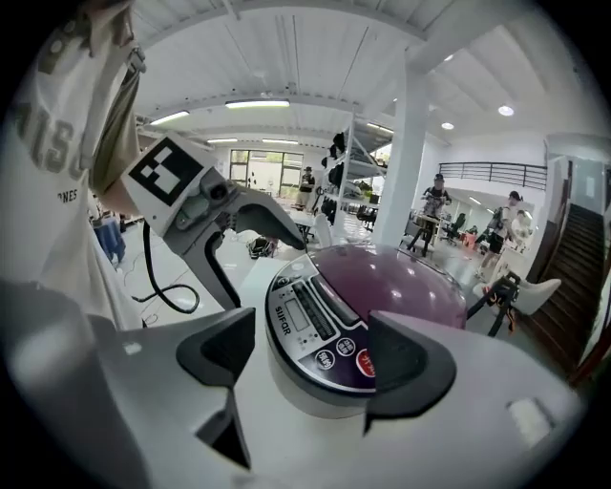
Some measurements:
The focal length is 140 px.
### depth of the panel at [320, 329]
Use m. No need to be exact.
0.12

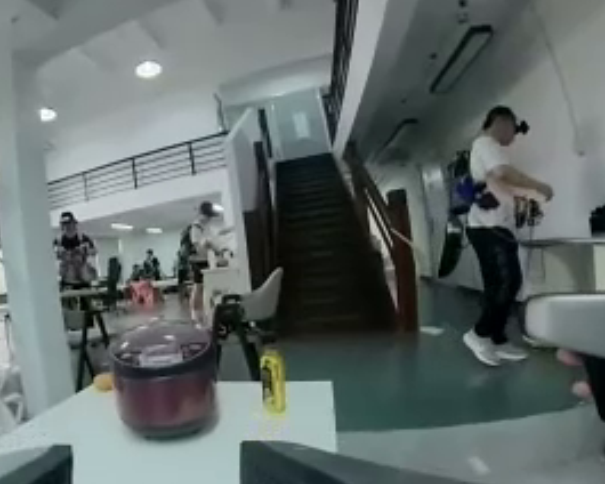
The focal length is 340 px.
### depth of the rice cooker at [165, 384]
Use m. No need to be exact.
0.60

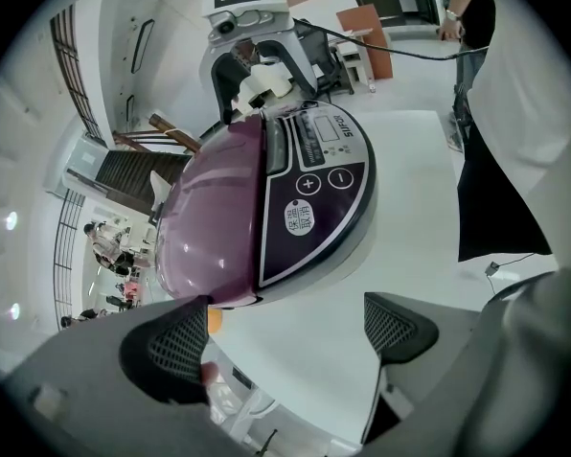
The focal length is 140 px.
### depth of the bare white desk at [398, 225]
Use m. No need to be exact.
0.22

